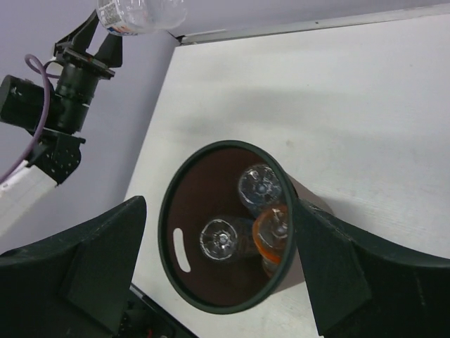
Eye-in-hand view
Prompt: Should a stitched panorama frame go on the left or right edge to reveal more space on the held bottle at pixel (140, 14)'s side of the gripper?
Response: left

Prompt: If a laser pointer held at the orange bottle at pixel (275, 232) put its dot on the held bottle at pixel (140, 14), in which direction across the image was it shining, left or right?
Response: left

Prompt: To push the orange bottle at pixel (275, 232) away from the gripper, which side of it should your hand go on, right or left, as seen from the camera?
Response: left

